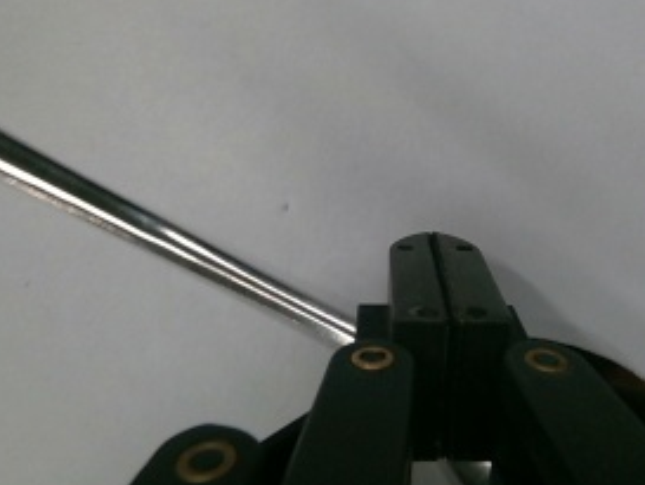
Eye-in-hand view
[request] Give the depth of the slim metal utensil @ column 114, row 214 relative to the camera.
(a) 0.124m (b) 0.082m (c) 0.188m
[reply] a
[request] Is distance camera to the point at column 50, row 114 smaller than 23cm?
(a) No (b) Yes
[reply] b
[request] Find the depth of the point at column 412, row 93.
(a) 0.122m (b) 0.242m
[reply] a
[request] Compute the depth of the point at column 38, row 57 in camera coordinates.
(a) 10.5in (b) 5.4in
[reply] b
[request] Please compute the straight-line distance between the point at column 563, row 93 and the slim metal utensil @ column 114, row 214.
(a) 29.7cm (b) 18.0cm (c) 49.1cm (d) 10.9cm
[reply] d
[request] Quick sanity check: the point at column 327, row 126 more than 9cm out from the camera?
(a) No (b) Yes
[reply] b
